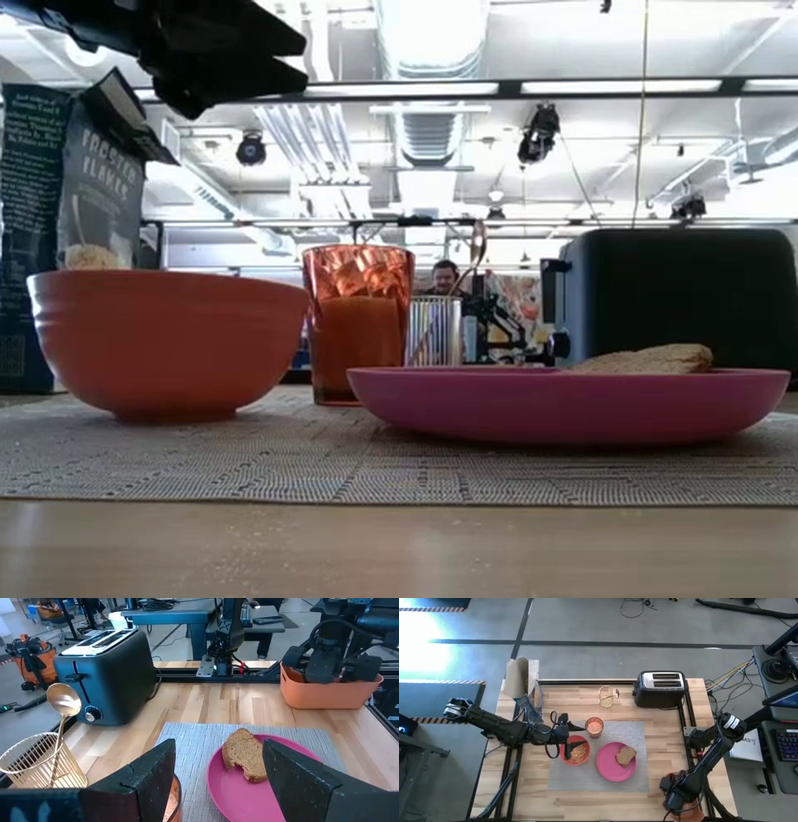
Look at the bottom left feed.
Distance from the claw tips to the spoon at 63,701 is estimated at 27.8 cm.
